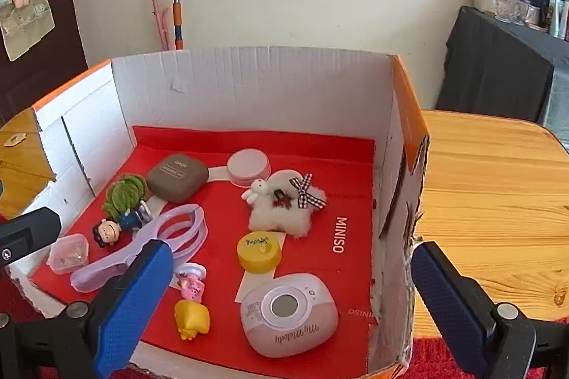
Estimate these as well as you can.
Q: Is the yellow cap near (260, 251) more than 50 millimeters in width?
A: No
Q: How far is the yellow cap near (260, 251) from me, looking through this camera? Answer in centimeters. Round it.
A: 20 centimeters
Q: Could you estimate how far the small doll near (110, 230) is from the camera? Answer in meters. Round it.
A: 0.21 meters
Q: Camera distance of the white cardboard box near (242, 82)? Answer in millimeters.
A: 273 millimeters
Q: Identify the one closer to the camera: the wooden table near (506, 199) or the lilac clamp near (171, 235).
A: The lilac clamp
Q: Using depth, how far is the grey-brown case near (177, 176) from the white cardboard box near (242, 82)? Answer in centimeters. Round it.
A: 10 centimeters
